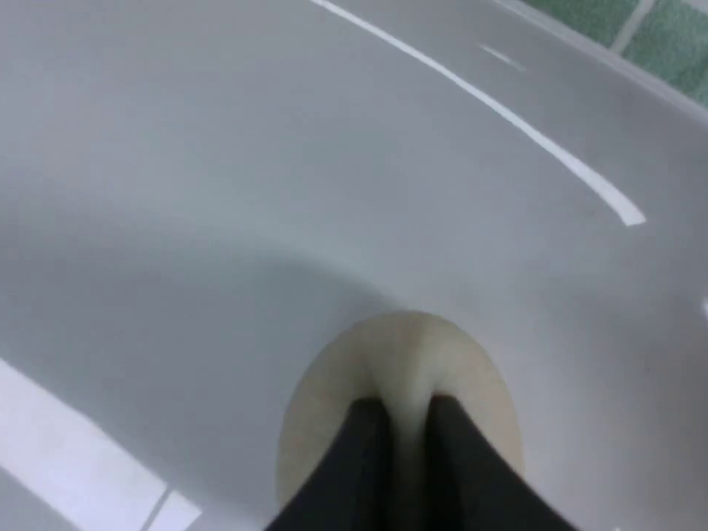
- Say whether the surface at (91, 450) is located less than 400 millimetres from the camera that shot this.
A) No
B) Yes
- B) Yes
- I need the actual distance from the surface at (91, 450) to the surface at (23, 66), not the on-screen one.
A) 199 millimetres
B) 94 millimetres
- B) 94 millimetres
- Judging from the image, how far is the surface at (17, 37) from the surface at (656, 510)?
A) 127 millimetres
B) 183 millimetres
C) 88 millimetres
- B) 183 millimetres
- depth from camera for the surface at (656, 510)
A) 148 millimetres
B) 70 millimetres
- A) 148 millimetres
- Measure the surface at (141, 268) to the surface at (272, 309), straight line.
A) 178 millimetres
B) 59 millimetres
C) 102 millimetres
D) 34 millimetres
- D) 34 millimetres
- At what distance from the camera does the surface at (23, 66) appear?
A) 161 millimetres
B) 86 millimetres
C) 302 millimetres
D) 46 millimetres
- A) 161 millimetres
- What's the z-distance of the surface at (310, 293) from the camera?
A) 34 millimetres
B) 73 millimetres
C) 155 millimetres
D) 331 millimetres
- C) 155 millimetres
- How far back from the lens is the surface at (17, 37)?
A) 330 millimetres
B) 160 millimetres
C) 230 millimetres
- B) 160 millimetres
